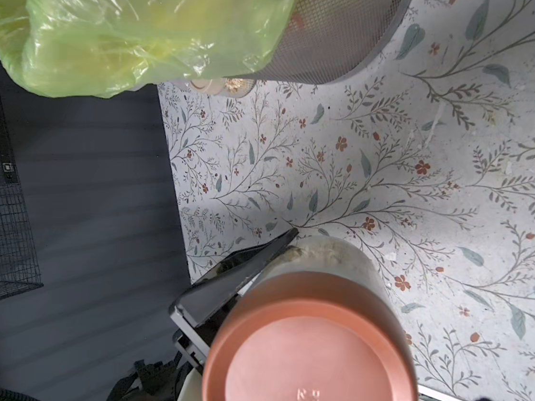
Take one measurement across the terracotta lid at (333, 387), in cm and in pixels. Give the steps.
True size ≈ 7.6 cm
Opposite edges: (204, 387), (415, 387)
Size in pixels = 415 - 204 = 211 px
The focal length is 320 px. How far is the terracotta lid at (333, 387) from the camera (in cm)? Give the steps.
Distance from the camera = focal length · true size / size in pixels = 320 · 7.6 / 211 = 11.5 cm
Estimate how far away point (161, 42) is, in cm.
17.2
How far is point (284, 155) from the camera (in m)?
0.461
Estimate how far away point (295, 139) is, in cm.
44.0
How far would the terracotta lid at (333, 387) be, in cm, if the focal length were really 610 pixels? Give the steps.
Distance from the camera = focal length · true size / size in pixels = 610 · 7.6 / 211 = 22.0 cm
